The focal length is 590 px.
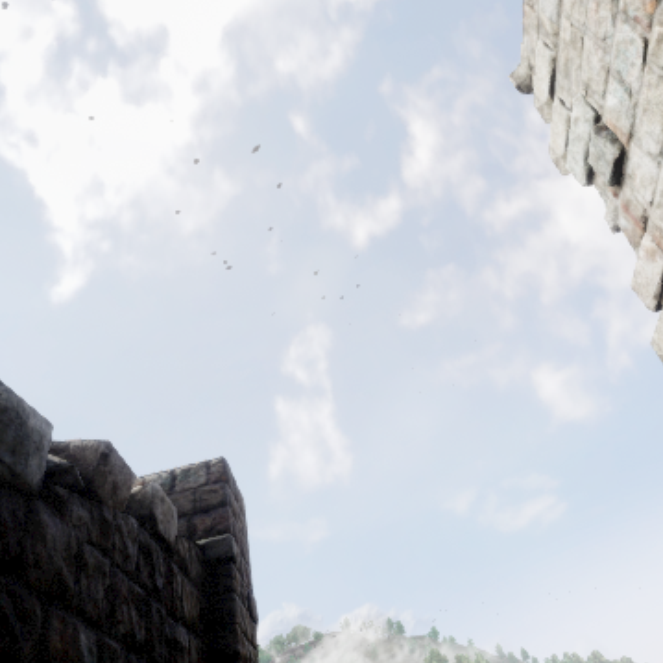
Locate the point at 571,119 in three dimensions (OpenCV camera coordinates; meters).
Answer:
(2.10, -1.84, 5.10)

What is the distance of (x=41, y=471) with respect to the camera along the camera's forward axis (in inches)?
129

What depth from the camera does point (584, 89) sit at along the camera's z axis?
4852 mm

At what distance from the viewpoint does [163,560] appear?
5131 millimetres

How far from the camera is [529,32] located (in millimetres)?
5572

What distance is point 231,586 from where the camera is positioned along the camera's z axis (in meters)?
6.42

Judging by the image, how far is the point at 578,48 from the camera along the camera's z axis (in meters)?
4.74

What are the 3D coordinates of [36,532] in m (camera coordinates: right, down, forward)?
(-1.55, 1.07, 3.16)

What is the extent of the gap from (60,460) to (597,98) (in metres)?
4.77

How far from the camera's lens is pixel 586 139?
4.94m

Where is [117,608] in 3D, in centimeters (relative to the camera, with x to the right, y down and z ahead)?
(-142, 186, 397)

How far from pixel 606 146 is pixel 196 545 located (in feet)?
18.0

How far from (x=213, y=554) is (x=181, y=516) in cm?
69

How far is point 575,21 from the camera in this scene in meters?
4.67

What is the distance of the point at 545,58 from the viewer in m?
5.29
